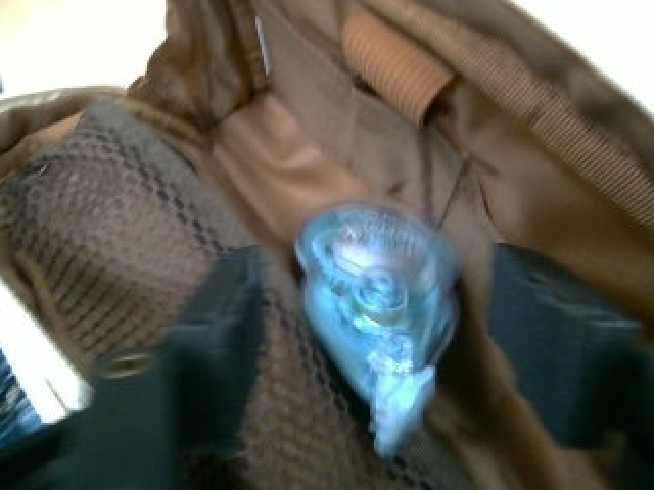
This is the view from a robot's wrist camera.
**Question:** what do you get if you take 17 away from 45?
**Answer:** 28

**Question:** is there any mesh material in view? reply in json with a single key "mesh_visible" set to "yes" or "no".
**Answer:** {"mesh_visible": "yes"}

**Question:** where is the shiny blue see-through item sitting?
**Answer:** inside a brown fabric bag

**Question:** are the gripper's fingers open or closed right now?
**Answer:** the gripper is open.

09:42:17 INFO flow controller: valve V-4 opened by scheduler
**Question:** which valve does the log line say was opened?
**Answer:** V-4

**Question:** What's the range from the camera to the blue tape dispenser seen at (377,297)? [mm]
**Answer:** 114 mm.

